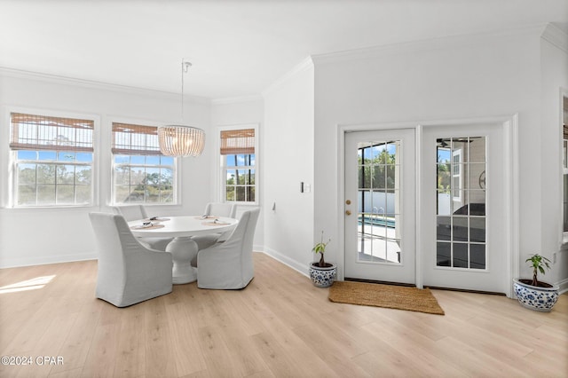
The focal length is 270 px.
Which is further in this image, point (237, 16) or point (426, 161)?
point (426, 161)

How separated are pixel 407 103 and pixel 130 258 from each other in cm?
340

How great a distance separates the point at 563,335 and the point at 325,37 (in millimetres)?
3430

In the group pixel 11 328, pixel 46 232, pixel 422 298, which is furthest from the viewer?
pixel 46 232

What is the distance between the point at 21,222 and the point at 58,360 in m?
3.14

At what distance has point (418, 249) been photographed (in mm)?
3127

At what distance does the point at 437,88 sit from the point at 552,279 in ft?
7.86

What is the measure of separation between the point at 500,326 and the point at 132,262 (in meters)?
3.33

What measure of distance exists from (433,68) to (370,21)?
95 cm

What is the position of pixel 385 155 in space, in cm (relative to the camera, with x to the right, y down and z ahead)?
(124, -40, 331)

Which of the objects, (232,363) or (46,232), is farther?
(46,232)

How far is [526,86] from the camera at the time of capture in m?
2.83

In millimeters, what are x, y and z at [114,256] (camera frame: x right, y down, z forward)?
(-1631, 655, 2625)

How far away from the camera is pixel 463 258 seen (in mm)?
3070

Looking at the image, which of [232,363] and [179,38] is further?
[179,38]

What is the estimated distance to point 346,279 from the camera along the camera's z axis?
338 cm

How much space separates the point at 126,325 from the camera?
2277 millimetres

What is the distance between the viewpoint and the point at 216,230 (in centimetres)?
299

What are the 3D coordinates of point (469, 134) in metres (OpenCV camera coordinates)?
(2.08, -0.61, 3.04)

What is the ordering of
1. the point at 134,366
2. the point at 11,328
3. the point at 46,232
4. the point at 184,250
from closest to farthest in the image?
the point at 134,366
the point at 11,328
the point at 184,250
the point at 46,232

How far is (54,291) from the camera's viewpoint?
9.86 feet

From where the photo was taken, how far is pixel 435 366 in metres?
1.77

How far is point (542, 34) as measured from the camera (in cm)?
278
